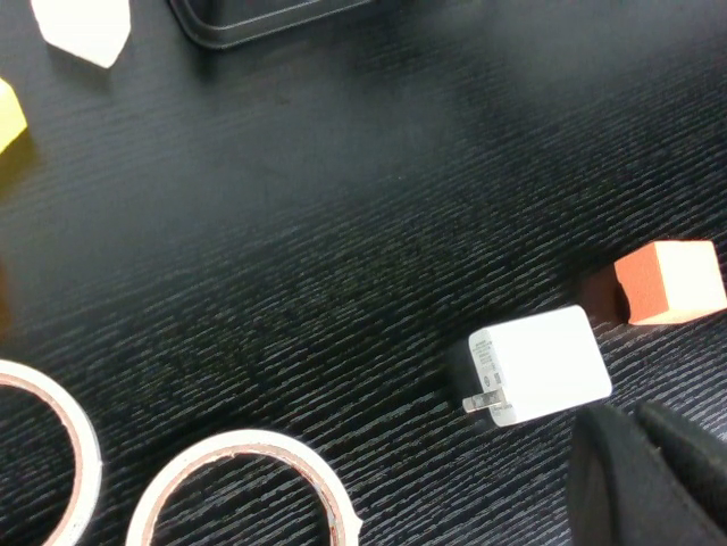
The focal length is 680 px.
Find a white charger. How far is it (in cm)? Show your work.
Location: (534, 366)
Endpoints: (456, 390), (597, 346)
Apparent size = sqrt((597 - 456)^2 + (390 - 346)^2) = 148 px
True size: about 7.1 cm
Depth = focal length * true size / apparent size = 680 * 7.1 / 148 = 32.6 cm
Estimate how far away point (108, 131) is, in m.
0.347
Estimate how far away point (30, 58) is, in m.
0.351
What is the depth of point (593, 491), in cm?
9.9
